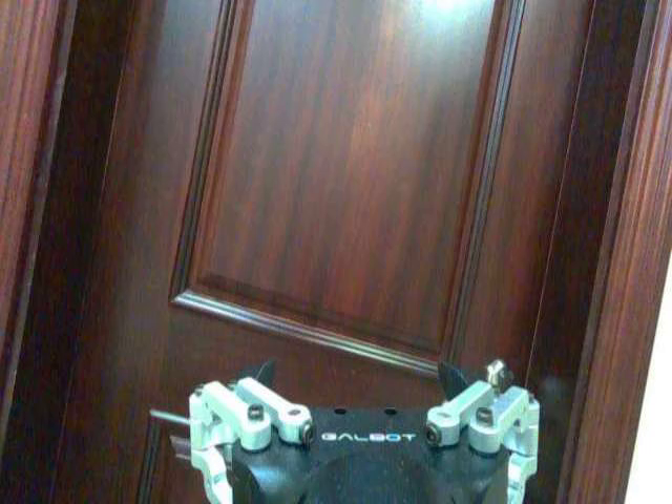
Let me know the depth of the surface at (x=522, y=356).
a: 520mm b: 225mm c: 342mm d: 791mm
a
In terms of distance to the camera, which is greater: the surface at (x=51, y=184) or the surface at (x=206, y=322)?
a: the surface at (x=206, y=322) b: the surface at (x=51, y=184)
a
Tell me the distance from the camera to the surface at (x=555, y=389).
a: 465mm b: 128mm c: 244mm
a
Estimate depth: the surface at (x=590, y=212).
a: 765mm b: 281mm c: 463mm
c
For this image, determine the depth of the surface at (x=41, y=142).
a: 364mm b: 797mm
a
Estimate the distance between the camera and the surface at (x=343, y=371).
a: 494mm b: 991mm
a
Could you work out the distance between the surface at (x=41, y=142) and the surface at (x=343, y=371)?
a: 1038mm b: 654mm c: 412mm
c
